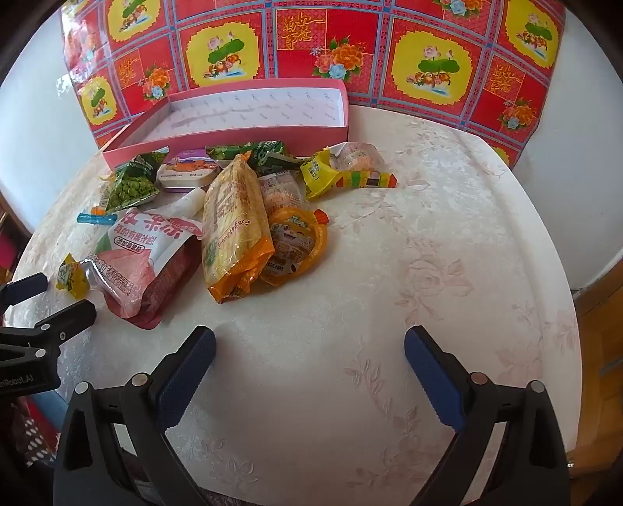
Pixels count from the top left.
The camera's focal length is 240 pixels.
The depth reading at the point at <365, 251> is 0.144 m.
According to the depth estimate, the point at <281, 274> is 0.127 m from the camera.
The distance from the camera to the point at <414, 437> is 0.085 m.
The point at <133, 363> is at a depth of 0.102 m.
